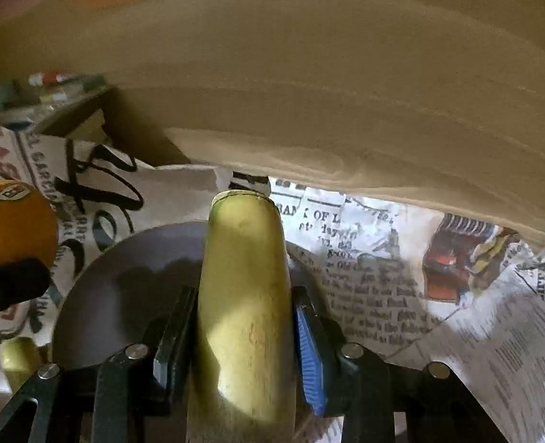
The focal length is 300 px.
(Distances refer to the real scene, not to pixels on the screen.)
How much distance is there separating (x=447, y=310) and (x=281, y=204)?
18.1cm

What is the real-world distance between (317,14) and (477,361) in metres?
0.282

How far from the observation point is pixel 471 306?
0.689 feet

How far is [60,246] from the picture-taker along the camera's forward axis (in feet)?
0.780

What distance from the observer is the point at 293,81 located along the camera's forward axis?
0.690ft

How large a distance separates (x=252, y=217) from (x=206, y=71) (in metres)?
0.166

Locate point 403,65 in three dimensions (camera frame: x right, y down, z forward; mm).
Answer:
(96, -109, 175)

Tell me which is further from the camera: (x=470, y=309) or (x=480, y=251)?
(x=480, y=251)

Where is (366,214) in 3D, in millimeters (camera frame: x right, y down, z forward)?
(86, -6, 262)

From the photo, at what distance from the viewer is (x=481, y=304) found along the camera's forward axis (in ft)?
0.691

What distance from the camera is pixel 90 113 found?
242mm

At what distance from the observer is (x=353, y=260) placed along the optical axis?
0.819 ft

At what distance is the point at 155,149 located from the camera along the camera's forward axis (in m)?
0.295

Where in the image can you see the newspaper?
(489, 337)

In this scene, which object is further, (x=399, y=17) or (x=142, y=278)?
(x=142, y=278)

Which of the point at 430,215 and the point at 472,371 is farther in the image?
the point at 430,215

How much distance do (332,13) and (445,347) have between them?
0.254m

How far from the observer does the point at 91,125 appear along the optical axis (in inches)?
9.82
